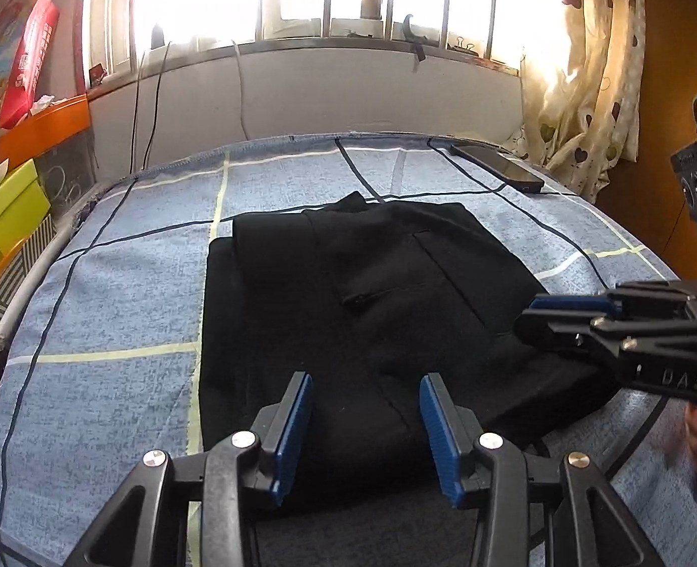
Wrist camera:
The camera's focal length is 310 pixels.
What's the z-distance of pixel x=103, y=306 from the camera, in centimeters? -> 18.8 cm.
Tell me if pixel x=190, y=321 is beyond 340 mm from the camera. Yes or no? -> No.
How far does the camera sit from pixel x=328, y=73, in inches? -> I'd estimate 21.5 in.
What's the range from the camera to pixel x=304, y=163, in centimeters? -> About 39.0 cm from the camera.
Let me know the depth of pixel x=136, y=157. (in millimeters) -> Pixel x=136, y=157 sits about 523 mm away.
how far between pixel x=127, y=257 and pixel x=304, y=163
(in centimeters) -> My estimate is 25.2 cm.
